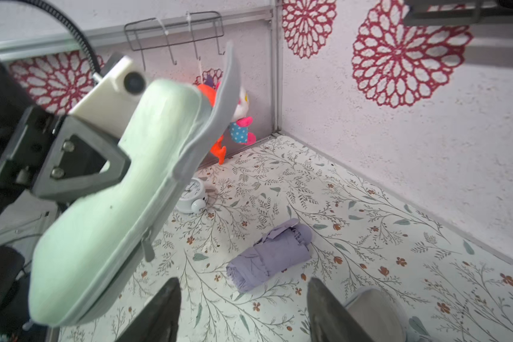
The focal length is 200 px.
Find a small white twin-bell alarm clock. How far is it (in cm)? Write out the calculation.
Pixel: (191, 204)
Edge pixels: (187, 213), (203, 183)
Span in pixels = sqrt((203 - 187)**2 + (213 - 183)**2) = 34 px
Actual span ~ 8.2 cm
Depth = focal length * actual span / span in pixels = 200 * 8.2 / 34 = 48.2 cm
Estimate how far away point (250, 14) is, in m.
0.593
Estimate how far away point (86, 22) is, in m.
0.452
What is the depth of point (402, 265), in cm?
36.3
